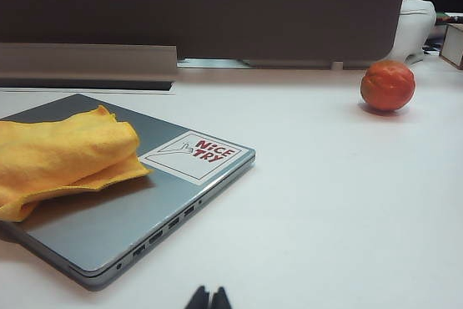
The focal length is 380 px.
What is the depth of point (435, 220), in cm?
36.2
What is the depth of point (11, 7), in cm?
70.1
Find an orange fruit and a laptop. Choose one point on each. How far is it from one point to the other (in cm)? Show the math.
Orange fruit: pixel (388, 83), depth ≈ 55.0 cm
Laptop: pixel (89, 235), depth ≈ 30.6 cm
Gap in the image plane ≈ 37.1 cm
Depth gap = 55.0 − 30.6 = 24.4 cm
Total distance = √(gap in the image plane² + depth gap²) = √(37.1² + 24.4²) = 44.4 cm
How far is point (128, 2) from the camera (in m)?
0.69
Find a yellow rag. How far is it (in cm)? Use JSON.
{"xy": [30, 164], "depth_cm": 32.5}
